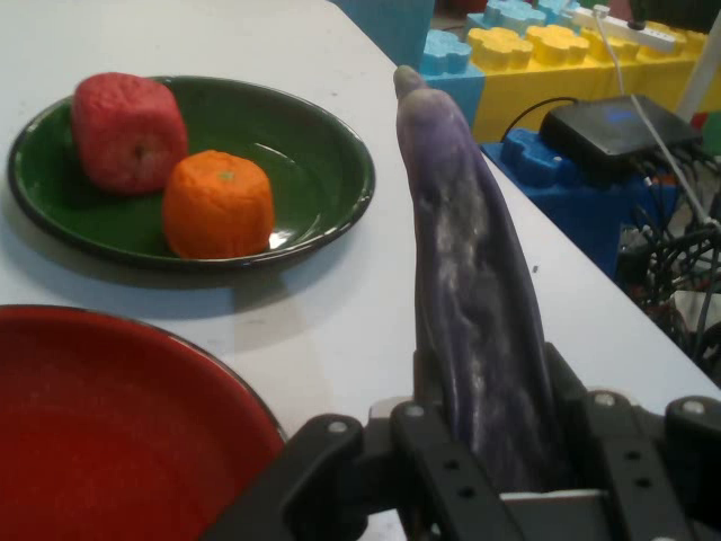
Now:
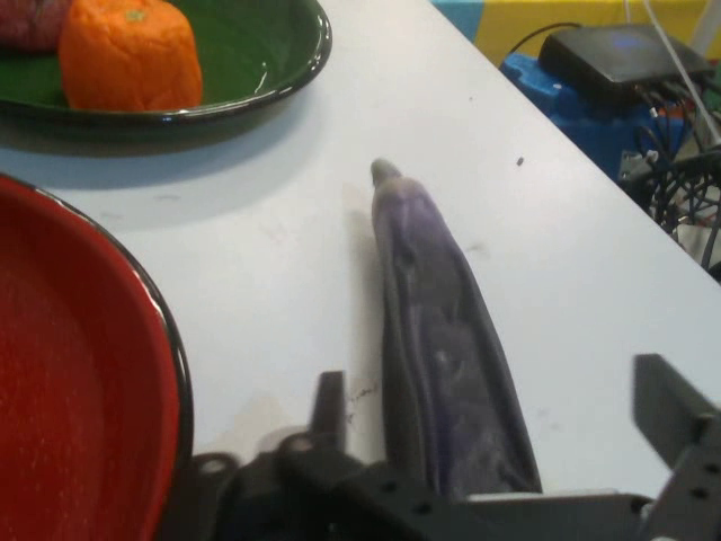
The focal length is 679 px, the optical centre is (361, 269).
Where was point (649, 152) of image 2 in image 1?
[645, 227]
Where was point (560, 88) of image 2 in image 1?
[560, 160]
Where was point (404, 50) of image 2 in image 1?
hidden
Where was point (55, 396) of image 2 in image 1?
[202, 502]
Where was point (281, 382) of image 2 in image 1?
hidden
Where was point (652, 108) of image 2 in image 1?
[646, 177]
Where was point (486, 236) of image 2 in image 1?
hidden
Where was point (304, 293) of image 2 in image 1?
[372, 402]
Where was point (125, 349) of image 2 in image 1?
[255, 466]
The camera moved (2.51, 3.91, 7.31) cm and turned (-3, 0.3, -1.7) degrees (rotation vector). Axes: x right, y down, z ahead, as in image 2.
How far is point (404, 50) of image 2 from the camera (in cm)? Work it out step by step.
Same point in image 1: hidden, so can't triangulate
Estimated depth ≈ 45.8 cm
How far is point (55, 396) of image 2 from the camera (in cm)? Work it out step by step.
Same point in image 1: (202, 502)
Lens distortion: small
With the camera's turn undone = (202, 502) rotated by (3, -0.3, 1.7) degrees = (195, 458)
Parallax in x = 195 − 55 = 140 px
Pixels from centre = 195 − 361 = -166 px
Depth = (focal length × move right − pixels from centre × move ahead) / parallax = (679 × 2.51 − (-166) × 7.31) / 140 = (1704.29 − (-1213.46)) / 140 = 2917.75 / 140 = 20.8 cm
